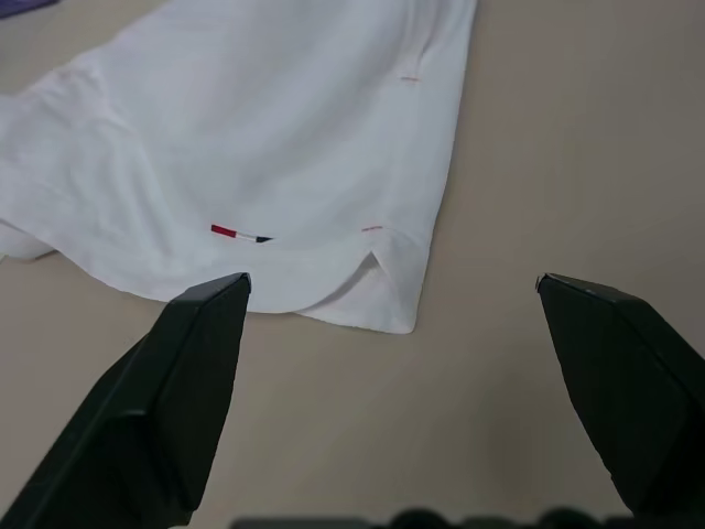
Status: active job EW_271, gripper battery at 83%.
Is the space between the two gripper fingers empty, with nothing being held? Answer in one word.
Yes
Q: distance between the point seen at column 226, row 230 and the surface at column 593, row 438? Measure in centimeters. Number only.
18.5
Not the pixel distance, the real one: how far is the surface at column 473, row 106 from the surface at column 282, row 41? Measure in centimeters. Number only.
12.3
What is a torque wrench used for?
It is used to tighten a bolt or nut to a specific torque.
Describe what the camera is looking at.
A piece of white fabric, apparently a garment, lies on a plain beige surface. Two dark gripper fingers reach in from the lower left and lower right, and a bit of something purple shows in the top left corner.
Does the surface at column 160, row 266 or the surface at column 282, row 41 sit farther from the camera?
surface at column 282, row 41
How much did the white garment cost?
The photo doesn't show what it cost, so I can't tell.
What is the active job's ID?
EW_271
Is it more than 50 cm from the camera to the point seen at column 226, row 230? (Y/N)
N
